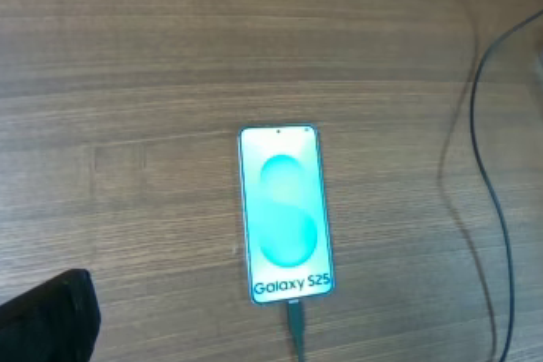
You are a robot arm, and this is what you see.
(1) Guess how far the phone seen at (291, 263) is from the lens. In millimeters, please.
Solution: 426 mm.
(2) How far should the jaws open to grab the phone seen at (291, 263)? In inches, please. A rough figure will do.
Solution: 3 in.
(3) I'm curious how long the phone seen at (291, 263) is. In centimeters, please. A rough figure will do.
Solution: 14 cm.
